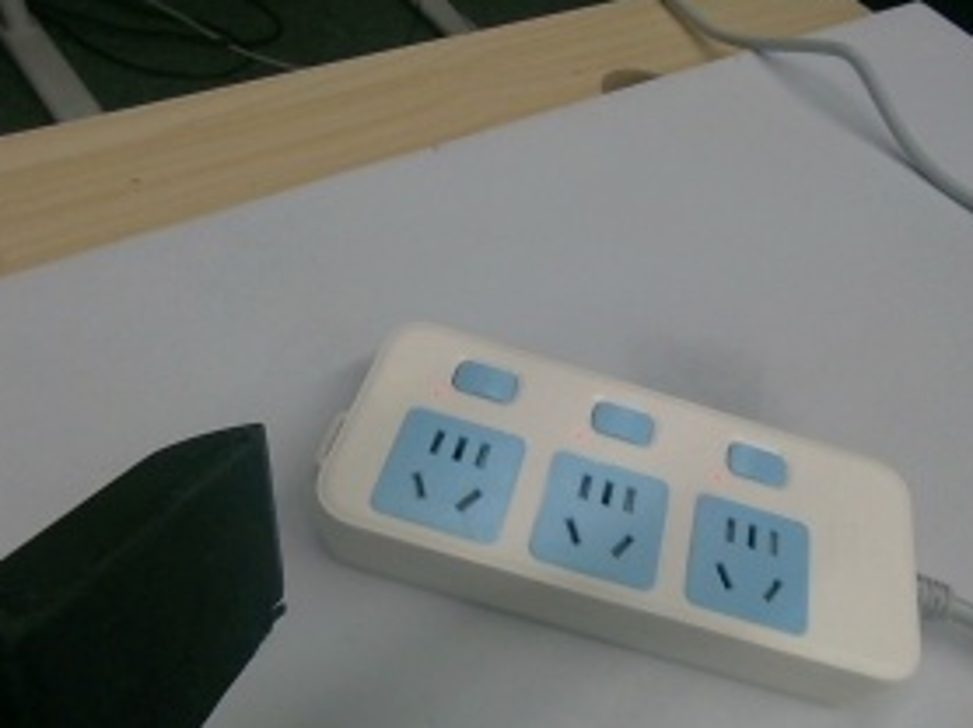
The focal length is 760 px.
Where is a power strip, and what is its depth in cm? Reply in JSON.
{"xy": [544, 491], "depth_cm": 20.5}
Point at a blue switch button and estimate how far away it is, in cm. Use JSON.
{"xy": [754, 463], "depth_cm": 22.7}
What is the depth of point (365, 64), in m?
0.379
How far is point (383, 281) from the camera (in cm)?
27.5
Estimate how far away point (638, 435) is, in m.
0.222
